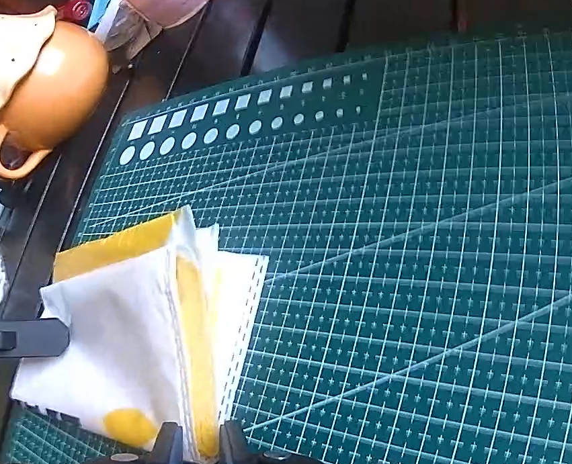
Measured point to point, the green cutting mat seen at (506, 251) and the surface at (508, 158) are 3.3 cm apart.
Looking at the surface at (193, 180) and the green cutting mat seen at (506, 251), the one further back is the surface at (193, 180).
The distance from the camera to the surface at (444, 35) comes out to 19.0 cm.
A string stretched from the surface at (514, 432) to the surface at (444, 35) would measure 15.3 cm.
